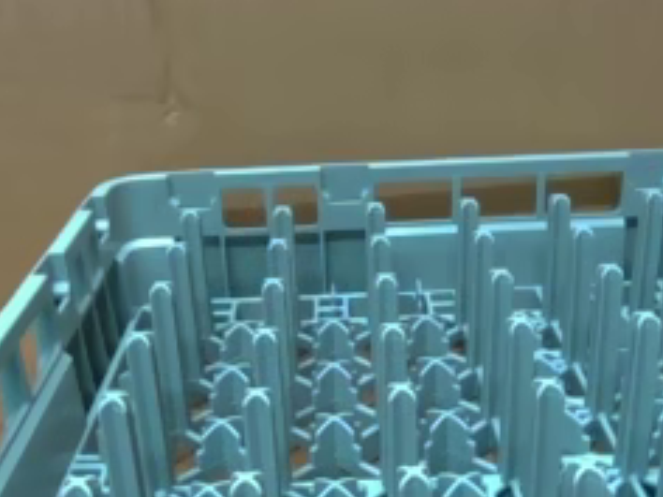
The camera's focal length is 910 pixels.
[request] Give me the depth of the spot at (487, 377). Give it in millimetres.
[reply] 463 mm
[request] From the viewpoint of this shot, is the spot at (265, 226) under 290 mm away? Write 1 for yes and 0 for no.
[reply] 0
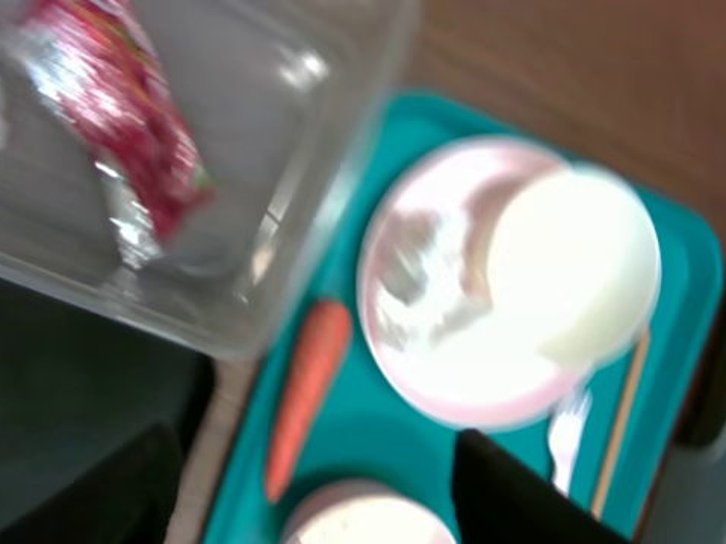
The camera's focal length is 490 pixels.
[request] Give me the depth of the spot at (168, 405). Give it in millimetres.
[reply] 291 mm
[request] From the viewpoint of this shot, is the spot at (186, 233) under 430 mm away? Write 1 for yes and 0 for no.
[reply] 1
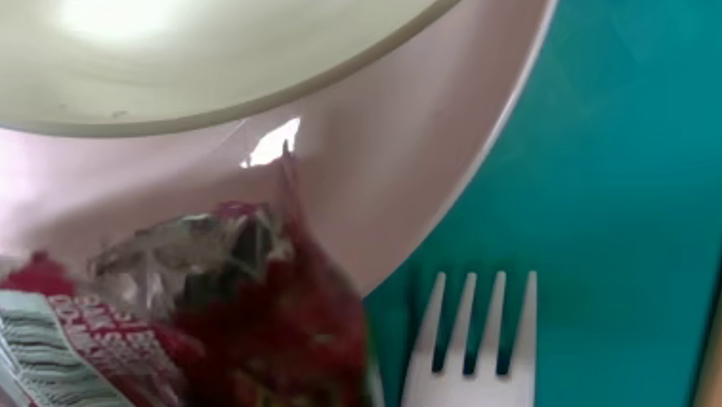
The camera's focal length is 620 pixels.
[request] Give me the depth of the spot at (551, 35). Give it in millimetres.
[reply] 115 mm
[request] From the viewpoint of this shot, is the spot at (308, 287) under 70 mm away? Write 1 for yes and 0 for no.
[reply] 0
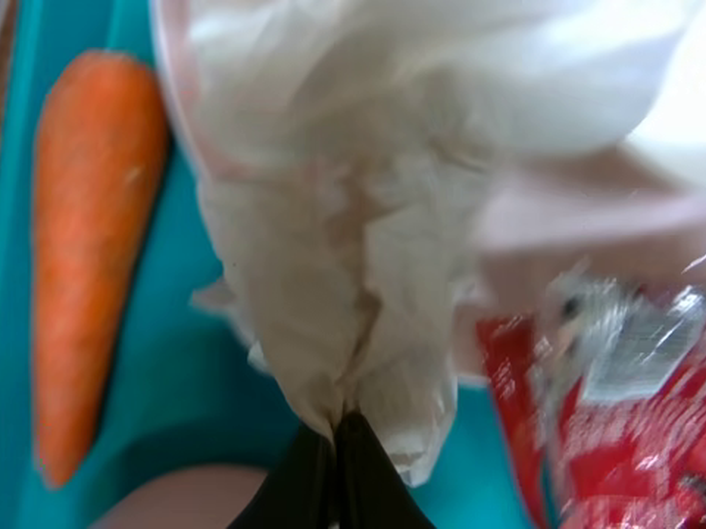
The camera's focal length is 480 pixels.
[request] Give me the depth of the spot at (152, 155). Give it in millimetres.
[reply] 119 mm
[request] From the viewpoint of this shot, is the spot at (536, 249) under 79 mm away? Write 1 for yes and 0 for no.
[reply] 0
